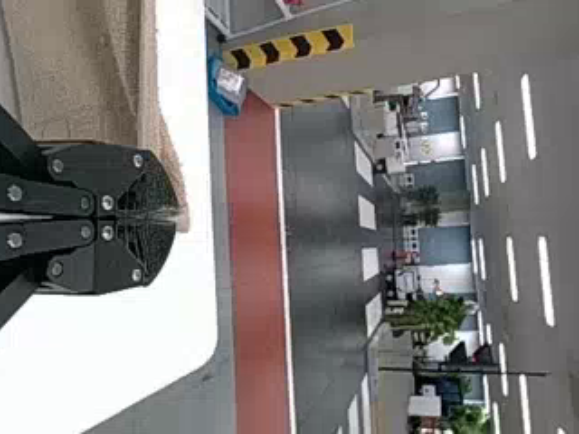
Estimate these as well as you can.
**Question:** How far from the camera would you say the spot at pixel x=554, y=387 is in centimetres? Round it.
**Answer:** 540cm.

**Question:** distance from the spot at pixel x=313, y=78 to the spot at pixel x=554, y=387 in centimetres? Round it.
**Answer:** 569cm.

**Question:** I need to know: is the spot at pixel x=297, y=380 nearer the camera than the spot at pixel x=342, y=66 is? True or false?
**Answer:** False.

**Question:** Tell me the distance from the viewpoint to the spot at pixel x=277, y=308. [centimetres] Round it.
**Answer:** 297cm.

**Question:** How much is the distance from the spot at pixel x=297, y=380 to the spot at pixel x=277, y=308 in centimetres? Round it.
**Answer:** 74cm.

